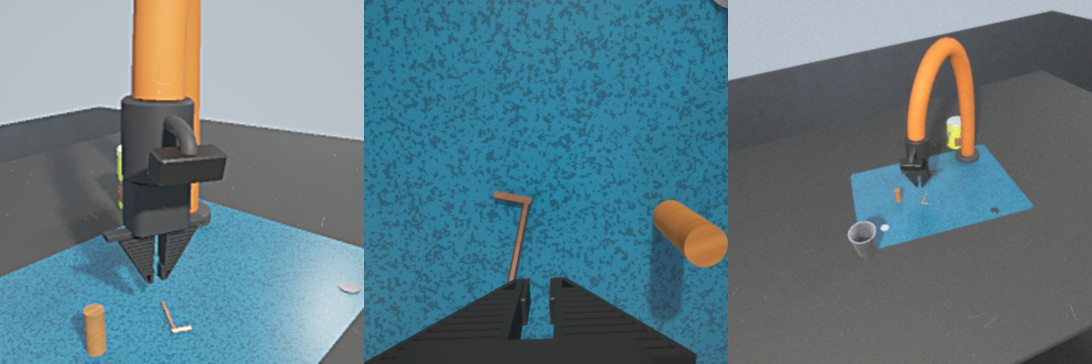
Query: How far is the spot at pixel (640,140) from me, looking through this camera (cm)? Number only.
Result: 17.8
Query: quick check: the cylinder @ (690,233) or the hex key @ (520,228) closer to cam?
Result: cylinder
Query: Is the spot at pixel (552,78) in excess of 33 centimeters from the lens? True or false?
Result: false
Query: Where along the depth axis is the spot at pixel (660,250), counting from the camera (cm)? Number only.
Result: 18.9
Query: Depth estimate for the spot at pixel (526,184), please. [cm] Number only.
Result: 18.3
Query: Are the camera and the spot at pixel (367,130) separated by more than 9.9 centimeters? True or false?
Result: true
